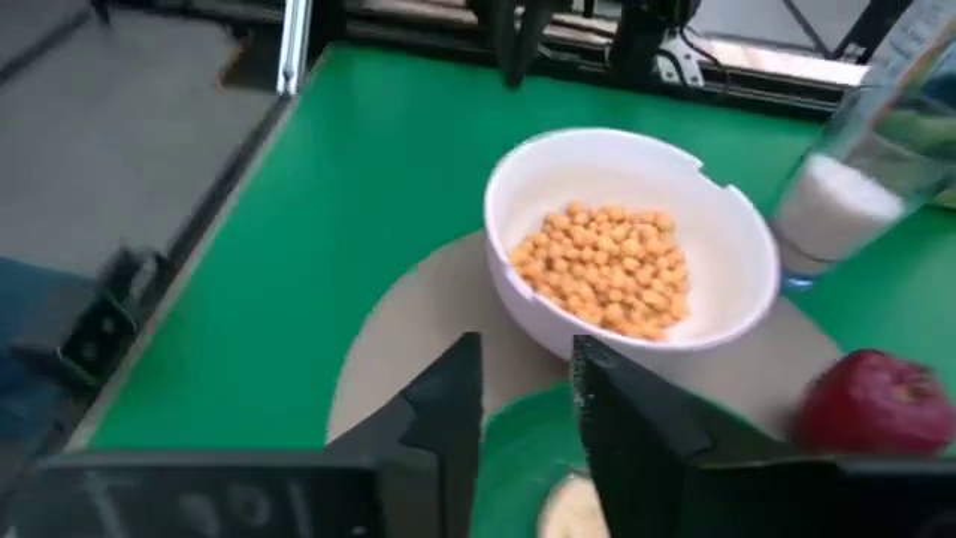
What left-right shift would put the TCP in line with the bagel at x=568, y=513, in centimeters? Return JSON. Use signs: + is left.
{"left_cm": -3.4}
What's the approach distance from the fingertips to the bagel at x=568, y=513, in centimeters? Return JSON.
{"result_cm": 9.8}
